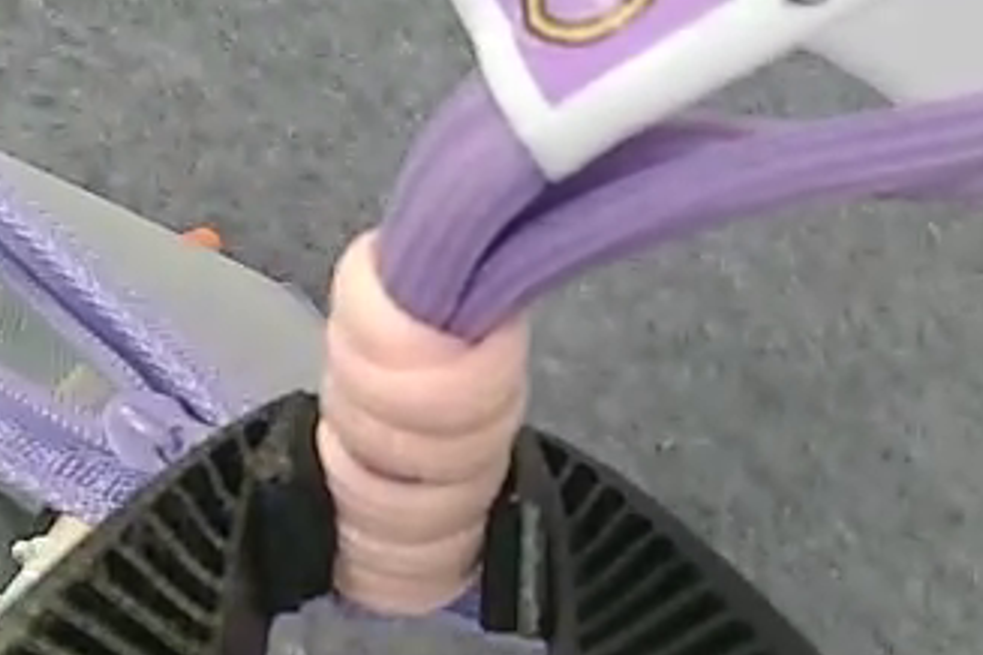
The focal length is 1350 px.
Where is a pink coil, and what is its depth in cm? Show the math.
Position in the image: (410, 389)
Opposite edges: (324, 418), (515, 435)
Size in the image = √((515 − 324)² + (435 − 418)²) = 192 px
Real size ≈ 1.5 cm
Depth = focal length × real size / size in the image = 1350 × 1.5 / 192 = 10.5 cm
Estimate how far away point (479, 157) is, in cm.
8.8
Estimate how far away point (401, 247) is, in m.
0.093
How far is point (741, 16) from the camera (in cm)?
8.0
